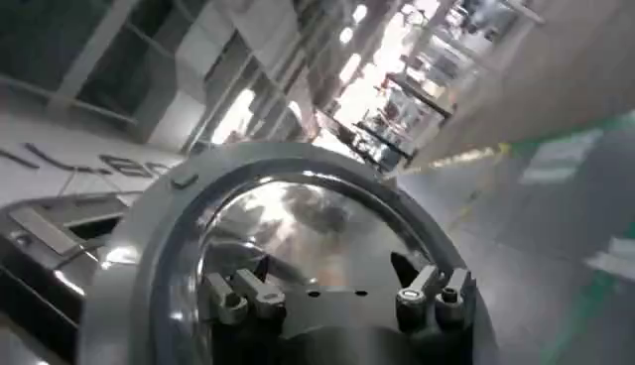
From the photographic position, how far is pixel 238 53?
20.426 feet

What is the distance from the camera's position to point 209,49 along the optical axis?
554.1cm

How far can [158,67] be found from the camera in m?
4.93

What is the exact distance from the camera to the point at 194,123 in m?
5.94

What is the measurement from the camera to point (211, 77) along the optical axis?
6201 millimetres

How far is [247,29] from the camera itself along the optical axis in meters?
5.48

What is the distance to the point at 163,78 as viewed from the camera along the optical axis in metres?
4.92

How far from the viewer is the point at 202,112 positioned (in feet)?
19.30
